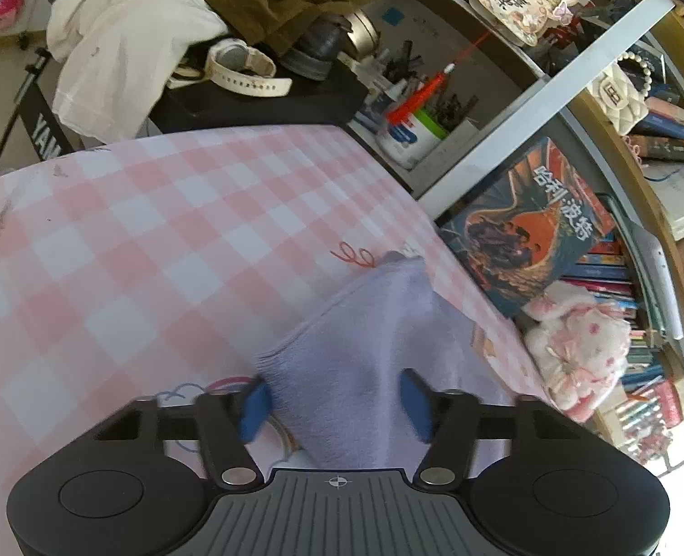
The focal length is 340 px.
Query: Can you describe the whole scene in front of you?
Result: I see a table with a checked covering and a lavender cloth spread out on it, just beyond my black gripper with its blue finger pads. Shelves on the right hold books, a soft toy and containers of pens and tools. At the upper left there are a pale cloth and a white watch on a dark surface.
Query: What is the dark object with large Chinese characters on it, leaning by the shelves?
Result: A book
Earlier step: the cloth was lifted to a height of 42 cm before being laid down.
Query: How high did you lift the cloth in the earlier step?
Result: 42 cm
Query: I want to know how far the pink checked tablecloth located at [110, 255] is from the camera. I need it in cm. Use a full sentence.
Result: The pink checked tablecloth located at [110, 255] sits 14.2 centimetres from the camera.
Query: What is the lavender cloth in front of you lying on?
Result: A table with a pink and white checked covering
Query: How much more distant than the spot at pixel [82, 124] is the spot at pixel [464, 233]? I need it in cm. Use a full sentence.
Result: Relative to the spot at pixel [82, 124], the spot at pixel [464, 233] is further back by 21.8 centimetres.
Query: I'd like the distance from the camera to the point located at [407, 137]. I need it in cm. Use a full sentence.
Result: Judging by eye, the point located at [407, 137] is 52.1 centimetres from the camera.
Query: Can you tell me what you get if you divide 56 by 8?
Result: Dividing 56 by 8 gives 7.
